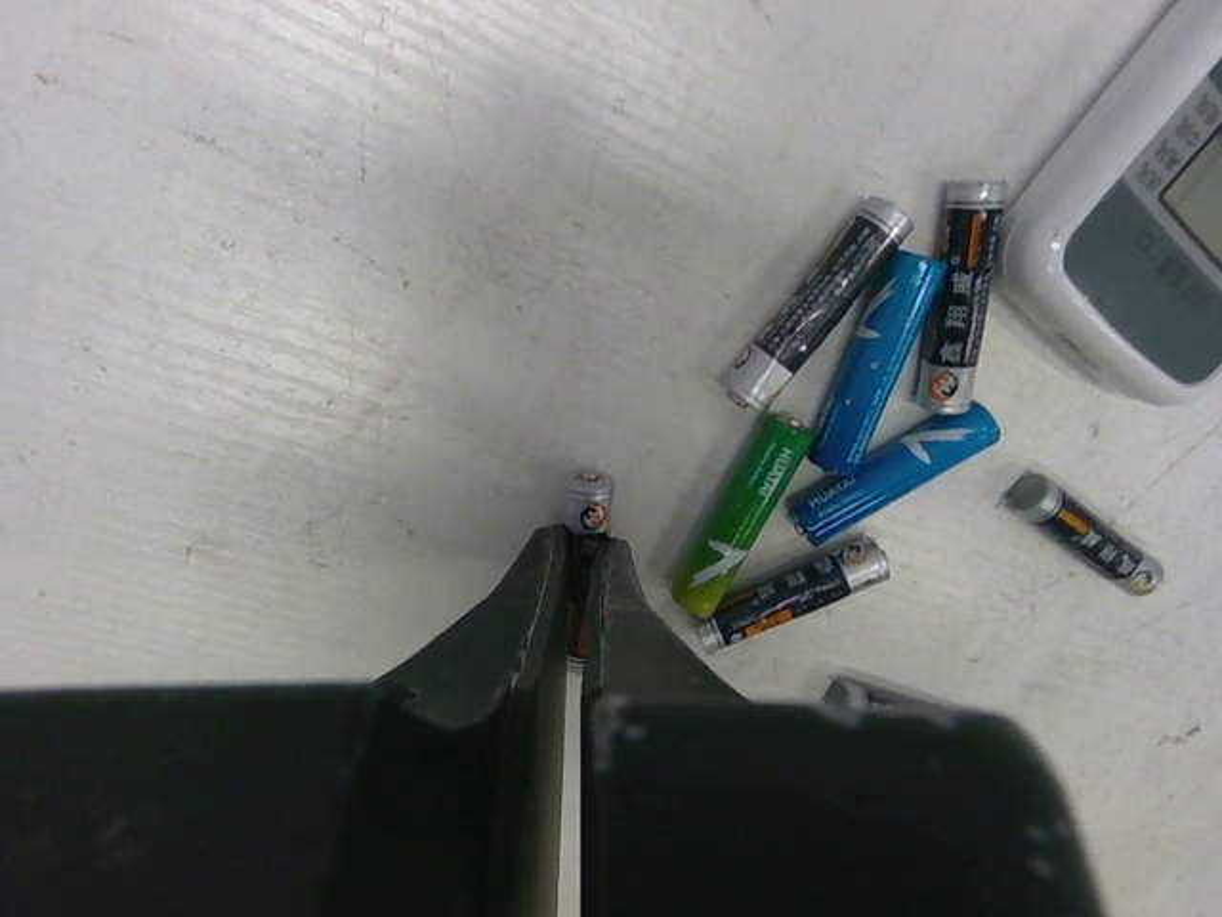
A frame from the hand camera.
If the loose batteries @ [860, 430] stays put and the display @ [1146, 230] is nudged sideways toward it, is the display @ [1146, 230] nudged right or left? left
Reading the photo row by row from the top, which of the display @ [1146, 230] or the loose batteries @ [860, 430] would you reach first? the display
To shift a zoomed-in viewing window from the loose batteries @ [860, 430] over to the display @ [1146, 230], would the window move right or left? right
